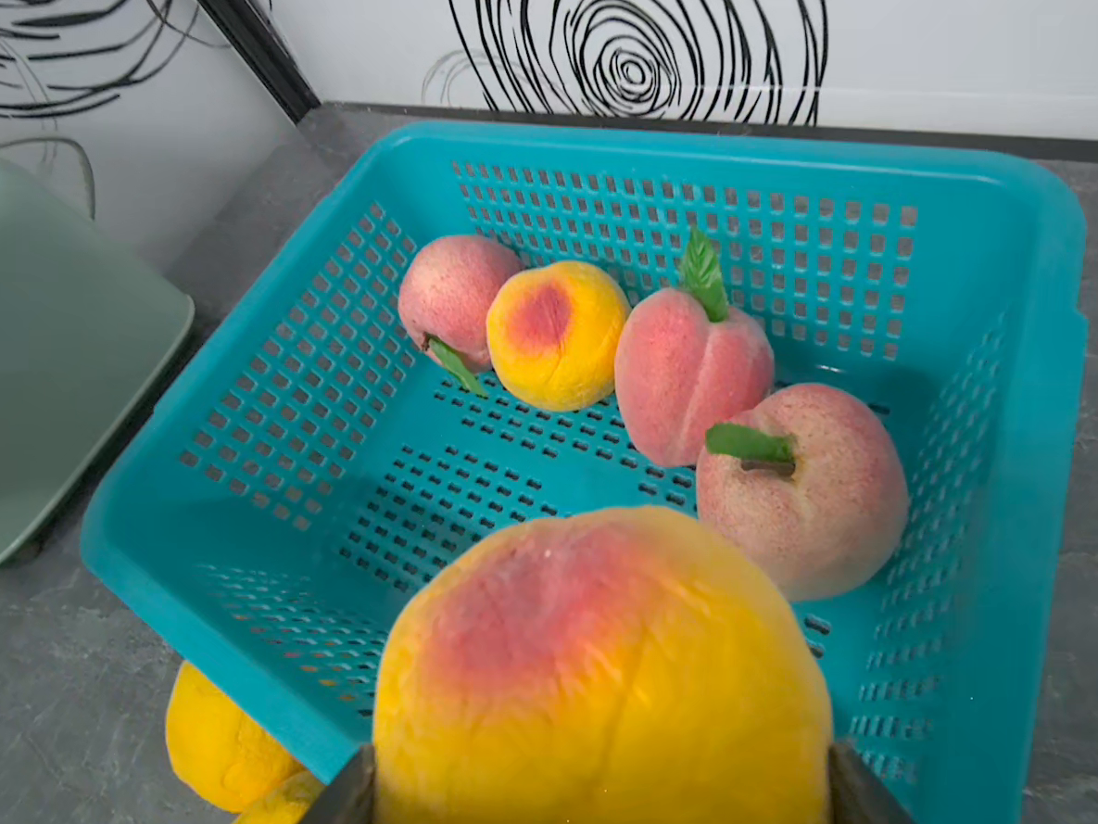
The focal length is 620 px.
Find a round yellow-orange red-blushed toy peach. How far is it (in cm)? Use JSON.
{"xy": [606, 708], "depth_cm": 7.8}
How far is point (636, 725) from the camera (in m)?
0.077
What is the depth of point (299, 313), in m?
0.346
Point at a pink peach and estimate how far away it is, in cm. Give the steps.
Pixel: (692, 365)
Edge pixels: (625, 423), (742, 312)
Size in pixels = √((742 - 625)² + (423 - 312)²) = 161 px
True size ≈ 6.8 cm
Distance from the camera = focal length × true size / size in pixels = 620 × 6.8 / 161 = 26.2 cm
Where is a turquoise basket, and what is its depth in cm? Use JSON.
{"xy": [316, 473], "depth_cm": 35.2}
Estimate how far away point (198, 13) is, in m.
0.629
